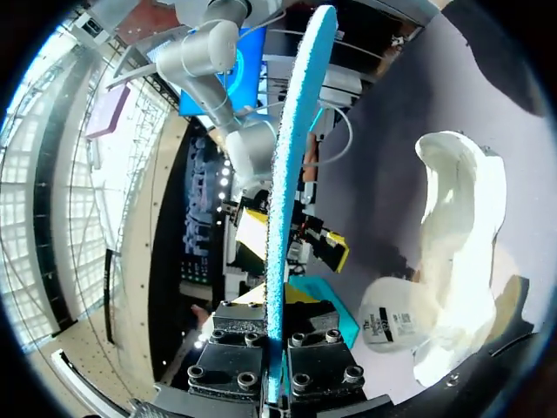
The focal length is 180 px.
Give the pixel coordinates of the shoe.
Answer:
(452, 261)

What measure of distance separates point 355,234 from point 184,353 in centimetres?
661.0

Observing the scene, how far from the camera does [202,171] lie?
537.8 centimetres

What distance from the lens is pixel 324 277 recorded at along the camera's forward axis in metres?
0.701

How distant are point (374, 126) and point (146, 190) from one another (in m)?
5.609

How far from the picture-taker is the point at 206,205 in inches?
213.28

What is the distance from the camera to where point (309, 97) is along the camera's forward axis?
49 mm

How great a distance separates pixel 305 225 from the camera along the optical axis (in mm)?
215

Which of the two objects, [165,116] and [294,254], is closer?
[294,254]

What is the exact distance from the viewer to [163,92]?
3.413 m

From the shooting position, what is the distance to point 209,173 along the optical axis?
214.31 inches

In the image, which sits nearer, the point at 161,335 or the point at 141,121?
the point at 141,121

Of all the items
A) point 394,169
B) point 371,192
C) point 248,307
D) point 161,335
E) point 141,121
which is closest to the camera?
point 248,307

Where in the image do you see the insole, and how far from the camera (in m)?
(291, 158), 0.057 m

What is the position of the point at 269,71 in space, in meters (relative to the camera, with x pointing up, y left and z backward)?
(2.512, 0.131, -2.563)

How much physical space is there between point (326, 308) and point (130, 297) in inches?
239.18

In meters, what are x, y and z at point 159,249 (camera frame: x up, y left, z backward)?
(-1.060, 3.444, -4.566)

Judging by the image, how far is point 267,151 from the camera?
1.110 feet

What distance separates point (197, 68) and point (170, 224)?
5513 millimetres
